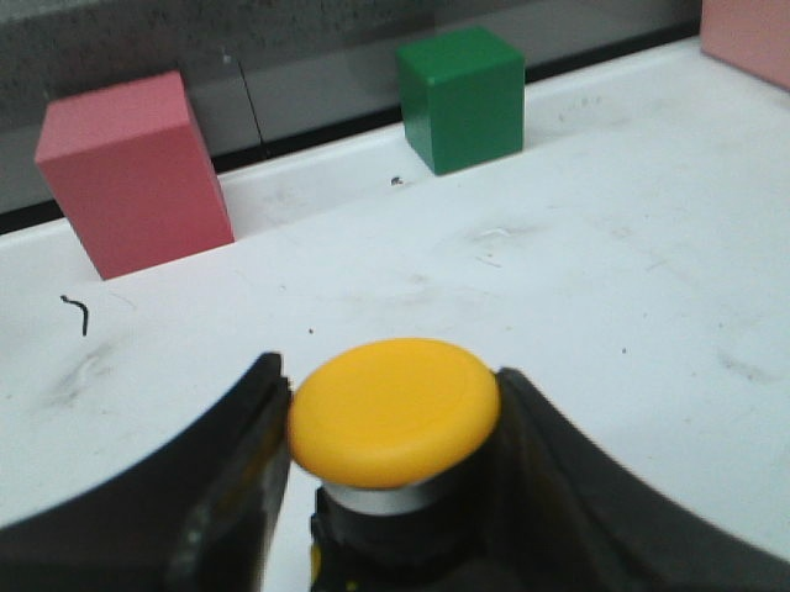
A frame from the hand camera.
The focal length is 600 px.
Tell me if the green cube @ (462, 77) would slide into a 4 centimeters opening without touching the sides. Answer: no
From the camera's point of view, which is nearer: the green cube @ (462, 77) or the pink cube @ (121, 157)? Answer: Weighing the green cube @ (462, 77) against the pink cube @ (121, 157) for camera distance, the nearer is the pink cube.
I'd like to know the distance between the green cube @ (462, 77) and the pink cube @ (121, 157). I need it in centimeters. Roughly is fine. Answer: The estimated distance from the pink cube @ (121, 157) to the green cube @ (462, 77) is 15 centimeters.
